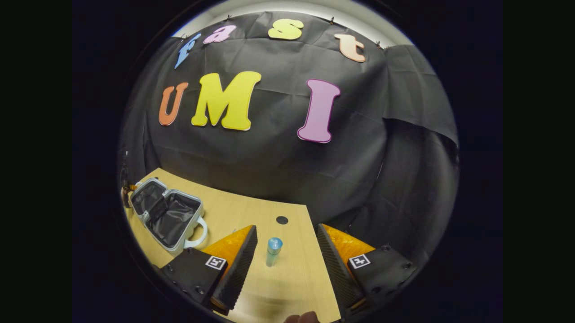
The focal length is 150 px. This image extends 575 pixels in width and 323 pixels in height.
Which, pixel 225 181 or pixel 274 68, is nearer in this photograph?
pixel 274 68

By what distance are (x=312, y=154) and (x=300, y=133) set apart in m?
0.127

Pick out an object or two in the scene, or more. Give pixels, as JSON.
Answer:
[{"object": "bottle", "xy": [273, 251]}]

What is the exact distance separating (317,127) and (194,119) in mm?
607

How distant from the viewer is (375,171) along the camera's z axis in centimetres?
76.0

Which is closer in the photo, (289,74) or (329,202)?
(289,74)

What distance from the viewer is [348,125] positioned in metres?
0.649

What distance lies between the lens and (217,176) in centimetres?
72.4

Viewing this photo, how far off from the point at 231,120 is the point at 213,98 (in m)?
0.161

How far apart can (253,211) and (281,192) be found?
0.196 meters

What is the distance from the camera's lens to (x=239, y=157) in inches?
27.15

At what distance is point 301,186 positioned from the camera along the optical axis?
76.8 centimetres

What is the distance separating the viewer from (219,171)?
2.340 feet

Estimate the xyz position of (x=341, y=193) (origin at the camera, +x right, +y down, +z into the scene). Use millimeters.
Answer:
(325, 120, 801)

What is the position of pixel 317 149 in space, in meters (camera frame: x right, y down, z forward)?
(0.155, -0.142, 0.689)

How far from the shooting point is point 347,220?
90.0cm

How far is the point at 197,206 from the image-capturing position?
0.480m
